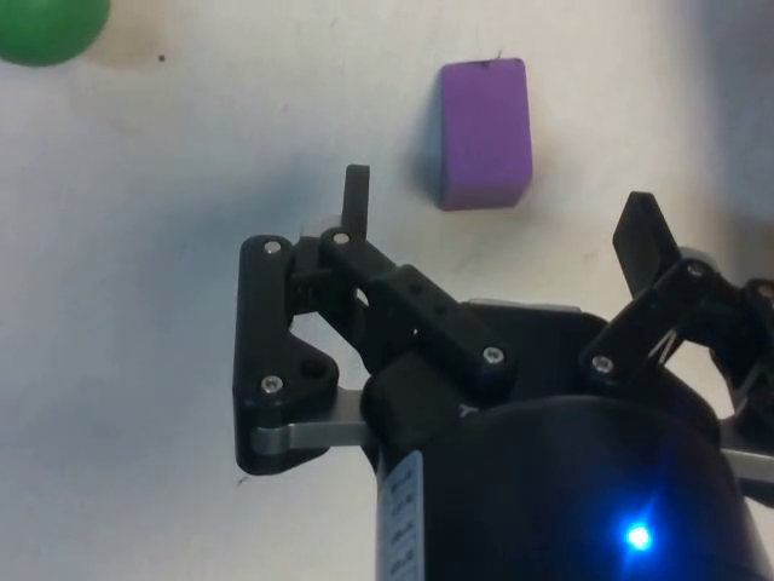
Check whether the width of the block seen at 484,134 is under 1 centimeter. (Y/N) N.
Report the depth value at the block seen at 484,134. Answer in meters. 0.248 meters.
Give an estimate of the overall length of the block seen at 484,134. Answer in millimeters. 52 millimeters.
